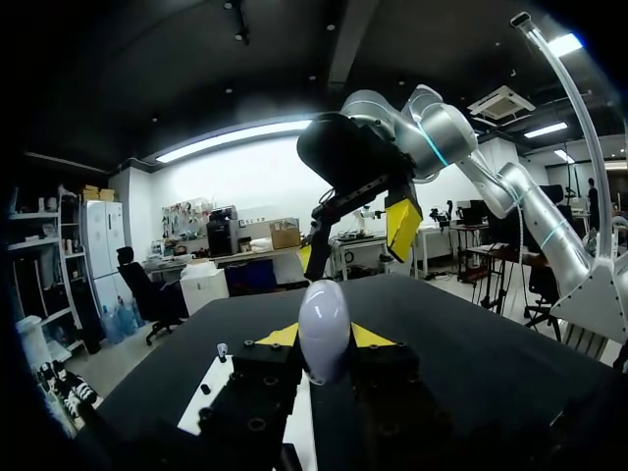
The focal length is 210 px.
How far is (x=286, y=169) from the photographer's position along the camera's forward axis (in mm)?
2990

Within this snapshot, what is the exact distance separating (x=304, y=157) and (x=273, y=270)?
280.5 cm

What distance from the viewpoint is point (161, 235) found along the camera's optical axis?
9.107 ft

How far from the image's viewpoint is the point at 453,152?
0.273m

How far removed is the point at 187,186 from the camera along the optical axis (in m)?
2.812

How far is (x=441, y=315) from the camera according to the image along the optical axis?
1.148ft

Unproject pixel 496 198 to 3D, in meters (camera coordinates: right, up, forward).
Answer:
(0.485, 0.140, 0.442)

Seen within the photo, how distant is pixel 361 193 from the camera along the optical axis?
0.694 feet

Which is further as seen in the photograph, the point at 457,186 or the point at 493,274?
the point at 457,186

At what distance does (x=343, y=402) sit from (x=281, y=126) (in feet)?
10.060

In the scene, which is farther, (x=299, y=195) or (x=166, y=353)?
(x=299, y=195)

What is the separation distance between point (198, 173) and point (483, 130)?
5433mm

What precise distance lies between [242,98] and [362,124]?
3.225 m

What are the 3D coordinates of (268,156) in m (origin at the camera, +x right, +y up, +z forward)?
(-0.947, 1.430, 2.956)

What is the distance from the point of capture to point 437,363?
0.727 ft

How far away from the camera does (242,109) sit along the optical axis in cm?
250.5

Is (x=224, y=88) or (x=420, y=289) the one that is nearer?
(x=420, y=289)

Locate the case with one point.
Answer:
(324, 329)
